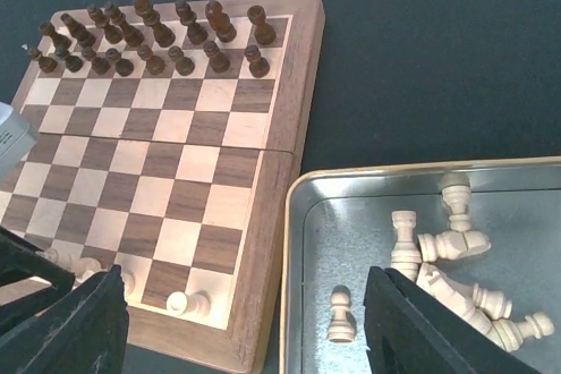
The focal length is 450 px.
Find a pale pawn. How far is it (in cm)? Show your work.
Location: (341, 331)
Edges: (341, 291), (341, 342)
Size in pixels = 342 − 291 = 51 px
Actual size ≈ 2.9 cm
Depth = focal length × actual size / size in pixels = 450 × 2.9 / 51 = 25.6 cm
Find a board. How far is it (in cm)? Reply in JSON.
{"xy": [160, 175], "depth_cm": 33.5}
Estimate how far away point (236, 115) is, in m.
0.34
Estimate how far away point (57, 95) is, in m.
0.41
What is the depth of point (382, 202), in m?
0.29
